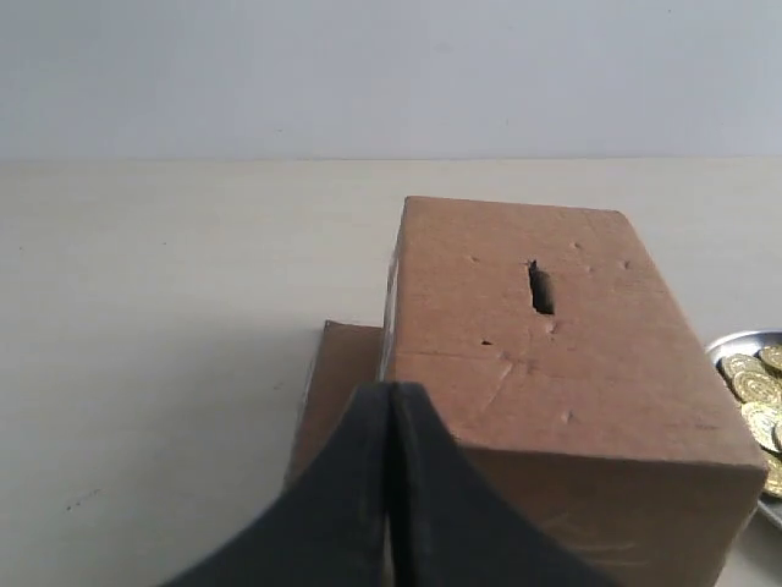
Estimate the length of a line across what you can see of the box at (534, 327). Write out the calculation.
Actual size ~ 22.6 cm
Endpoints: (407, 201), (739, 530)
Apparent size = sqrt((739 - 407)**2 + (530 - 201)**2) = 467 px
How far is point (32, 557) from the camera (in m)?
0.28
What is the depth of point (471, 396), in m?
0.23
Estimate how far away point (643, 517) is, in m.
0.22
